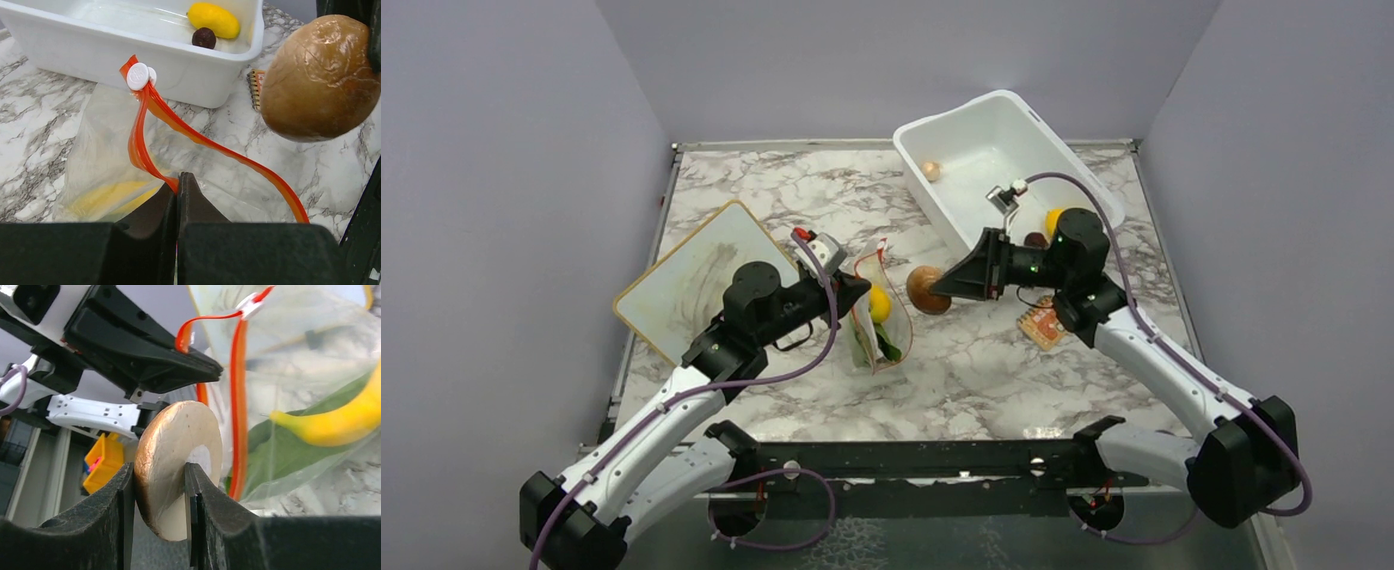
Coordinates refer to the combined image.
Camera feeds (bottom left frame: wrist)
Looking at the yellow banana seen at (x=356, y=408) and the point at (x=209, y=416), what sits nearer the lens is the point at (x=209, y=416).
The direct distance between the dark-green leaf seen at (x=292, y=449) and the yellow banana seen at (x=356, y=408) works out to 2.8 inches.
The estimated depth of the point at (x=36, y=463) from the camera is 93.0 inches.
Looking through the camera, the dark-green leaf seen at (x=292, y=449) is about 11.2 inches away.
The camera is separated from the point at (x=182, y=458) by 5.7 inches.
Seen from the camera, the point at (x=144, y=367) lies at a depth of 9.1 inches.
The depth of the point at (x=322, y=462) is 11.2 inches.
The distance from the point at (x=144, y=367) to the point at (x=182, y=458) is 4.5 inches.
